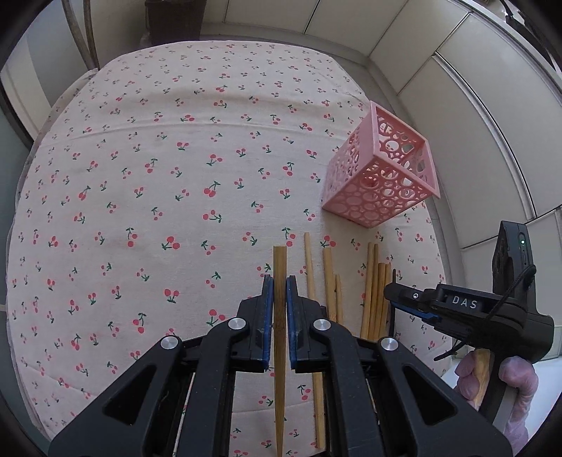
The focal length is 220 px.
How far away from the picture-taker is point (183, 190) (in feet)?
0.63

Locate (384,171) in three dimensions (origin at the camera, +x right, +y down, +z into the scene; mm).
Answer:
(78, -45, 147)

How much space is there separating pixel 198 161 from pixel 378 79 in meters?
1.16

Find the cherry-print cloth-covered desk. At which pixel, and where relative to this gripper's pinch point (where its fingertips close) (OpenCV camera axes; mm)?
[158,158], offset (-129, -110, 63)

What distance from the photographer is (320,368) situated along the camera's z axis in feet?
0.21

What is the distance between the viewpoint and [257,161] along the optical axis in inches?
8.81

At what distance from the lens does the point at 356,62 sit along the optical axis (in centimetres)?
92.5

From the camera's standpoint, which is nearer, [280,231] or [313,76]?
[280,231]

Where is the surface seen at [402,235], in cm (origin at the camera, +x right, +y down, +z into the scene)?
(15.8, 0.7, 25.1)

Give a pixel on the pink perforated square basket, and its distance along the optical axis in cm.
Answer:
(381, 175), 15.4 cm

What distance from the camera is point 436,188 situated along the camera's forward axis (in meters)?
0.15

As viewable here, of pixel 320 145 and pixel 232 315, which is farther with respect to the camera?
pixel 320 145

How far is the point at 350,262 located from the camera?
0.711ft

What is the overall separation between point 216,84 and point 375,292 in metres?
0.33

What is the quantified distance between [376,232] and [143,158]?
0.901ft

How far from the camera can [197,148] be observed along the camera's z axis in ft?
0.69

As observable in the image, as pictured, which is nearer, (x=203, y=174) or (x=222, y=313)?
(x=222, y=313)

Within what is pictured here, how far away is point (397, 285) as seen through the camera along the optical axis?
188 mm

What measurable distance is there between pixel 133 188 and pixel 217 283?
127mm
